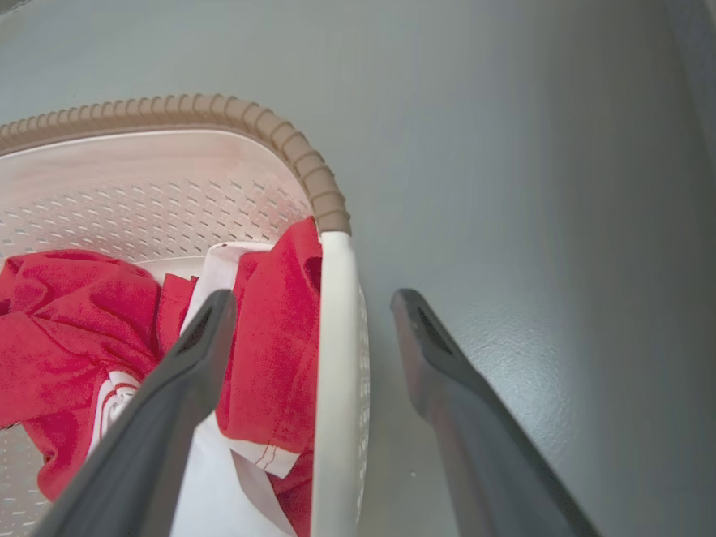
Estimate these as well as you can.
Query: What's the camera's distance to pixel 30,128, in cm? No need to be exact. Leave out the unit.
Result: 16
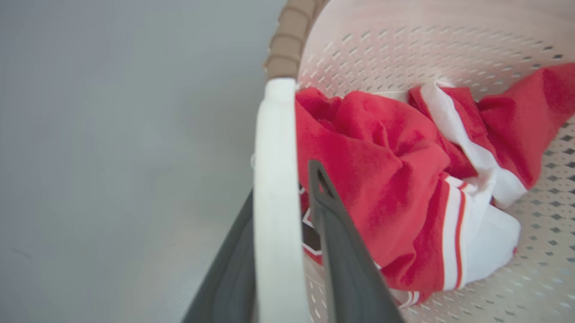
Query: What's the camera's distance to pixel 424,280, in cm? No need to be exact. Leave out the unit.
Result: 15
